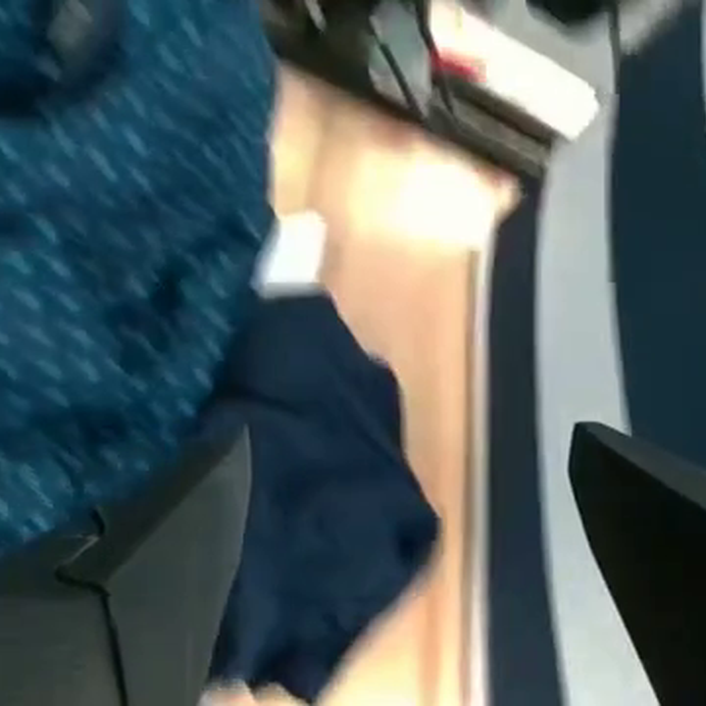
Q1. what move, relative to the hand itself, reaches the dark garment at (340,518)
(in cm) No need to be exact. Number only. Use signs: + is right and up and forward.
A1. [-2, -12, 15]

